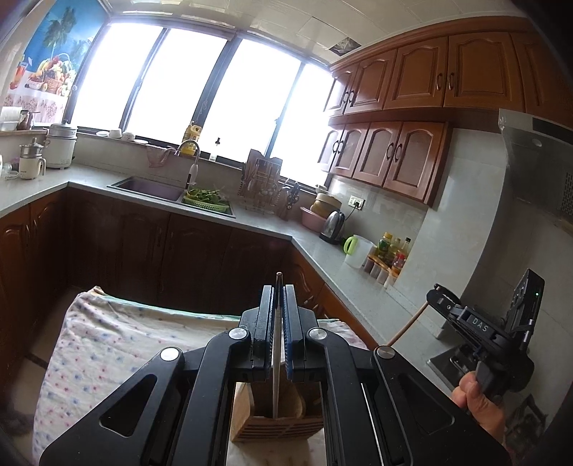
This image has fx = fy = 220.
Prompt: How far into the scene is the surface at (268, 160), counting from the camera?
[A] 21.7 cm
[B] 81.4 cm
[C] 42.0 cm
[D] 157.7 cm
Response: [D] 157.7 cm

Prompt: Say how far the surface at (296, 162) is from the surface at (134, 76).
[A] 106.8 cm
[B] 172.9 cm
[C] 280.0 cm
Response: [B] 172.9 cm

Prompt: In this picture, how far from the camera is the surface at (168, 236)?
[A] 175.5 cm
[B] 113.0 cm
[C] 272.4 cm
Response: [B] 113.0 cm

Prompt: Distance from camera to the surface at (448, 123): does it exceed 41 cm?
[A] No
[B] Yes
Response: [B] Yes

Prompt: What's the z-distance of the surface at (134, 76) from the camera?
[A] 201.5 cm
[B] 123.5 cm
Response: [B] 123.5 cm

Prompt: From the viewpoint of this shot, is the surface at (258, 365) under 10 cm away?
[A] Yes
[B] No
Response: [A] Yes

